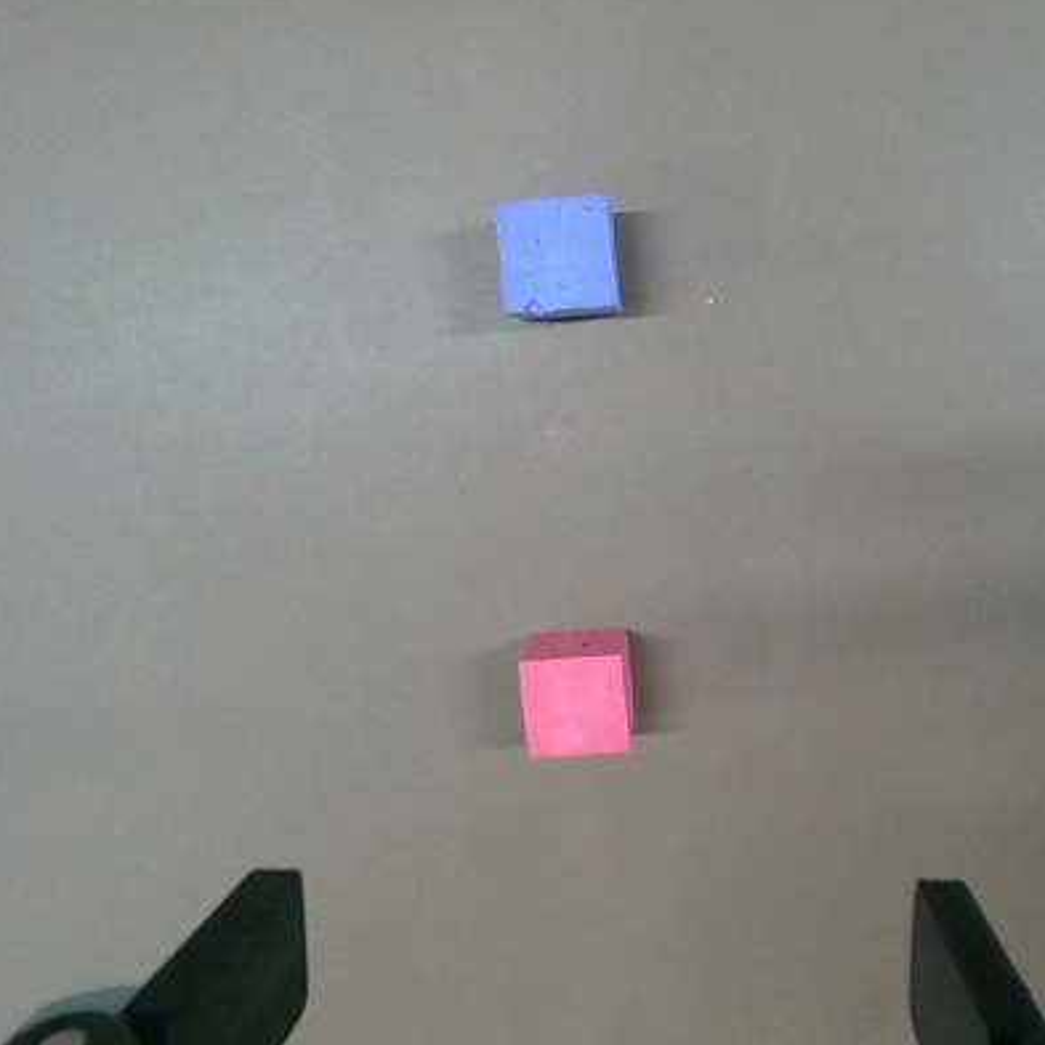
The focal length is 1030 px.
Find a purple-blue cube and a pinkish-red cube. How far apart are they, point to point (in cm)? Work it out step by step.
Purple-blue cube: pixel (557, 237), depth ≈ 55.0 cm
Pinkish-red cube: pixel (575, 671), depth ≈ 58.8 cm
Offset across the image ≈ 23.6 cm
Depth offset = 58.8 - 55.0 = 3.8 cm
Distance = √(offset across the image² + depth offset²) = √(23.6² + 3.8²) = 23.9 cm
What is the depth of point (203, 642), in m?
0.64
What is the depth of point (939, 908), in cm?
14.0
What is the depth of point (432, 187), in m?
0.60
